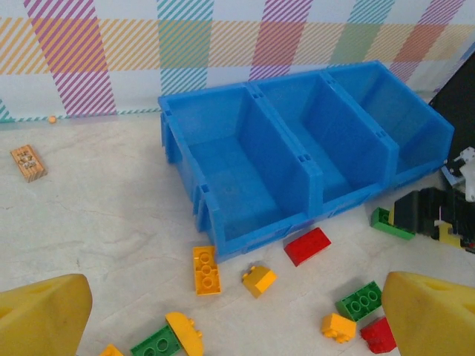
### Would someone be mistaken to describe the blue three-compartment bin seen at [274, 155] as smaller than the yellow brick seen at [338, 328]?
yes

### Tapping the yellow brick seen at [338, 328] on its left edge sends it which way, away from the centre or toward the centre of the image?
away from the centre

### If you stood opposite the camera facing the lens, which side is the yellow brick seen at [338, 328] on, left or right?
left

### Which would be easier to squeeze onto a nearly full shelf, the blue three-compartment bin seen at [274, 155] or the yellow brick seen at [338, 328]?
the yellow brick

